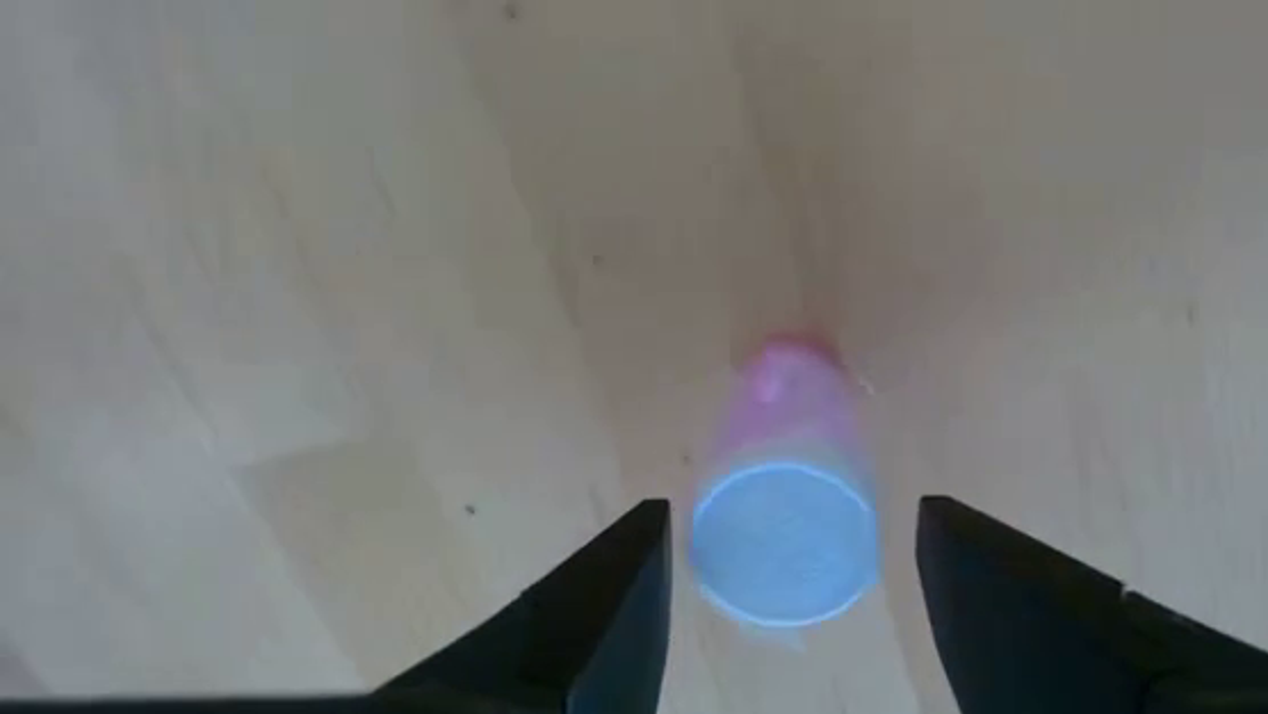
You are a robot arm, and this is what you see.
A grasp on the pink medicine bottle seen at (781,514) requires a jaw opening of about 2.4 cm.
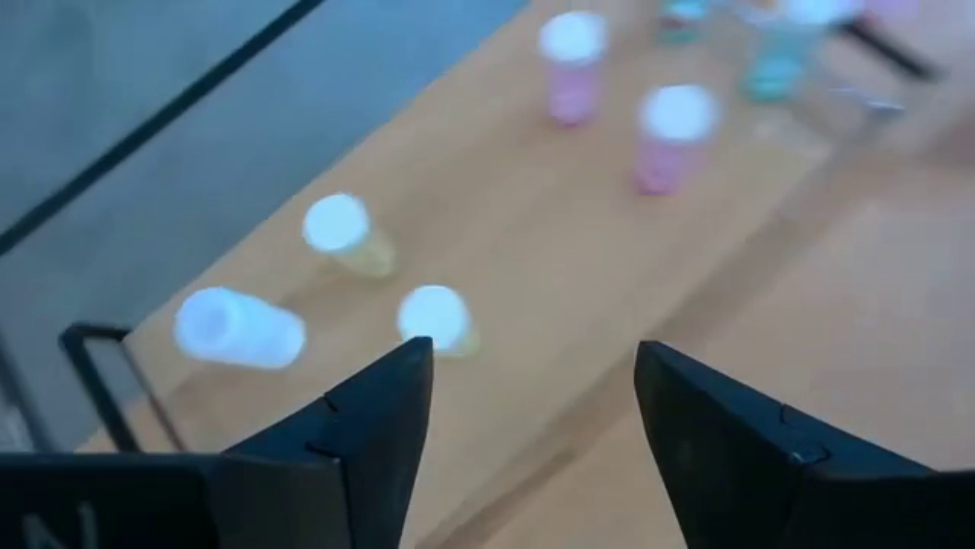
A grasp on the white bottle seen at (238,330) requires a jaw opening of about 3.2 cm.
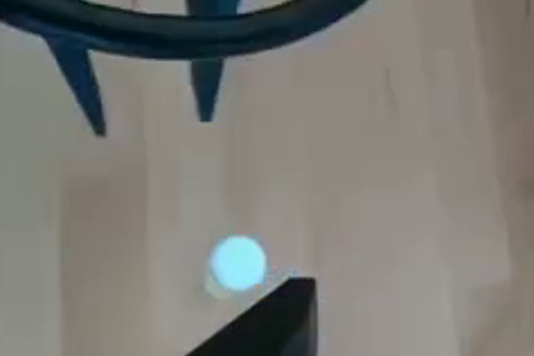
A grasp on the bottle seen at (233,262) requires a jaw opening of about 2.8 cm.
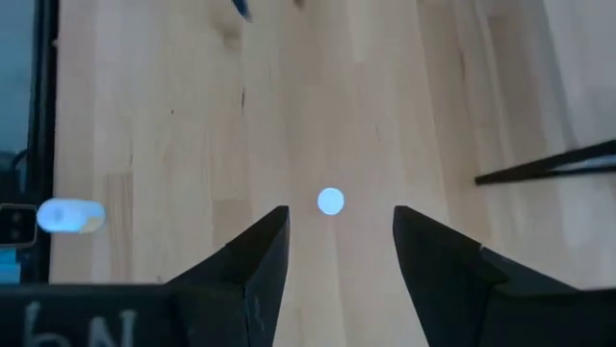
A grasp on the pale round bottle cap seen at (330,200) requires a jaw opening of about 3.4 cm.
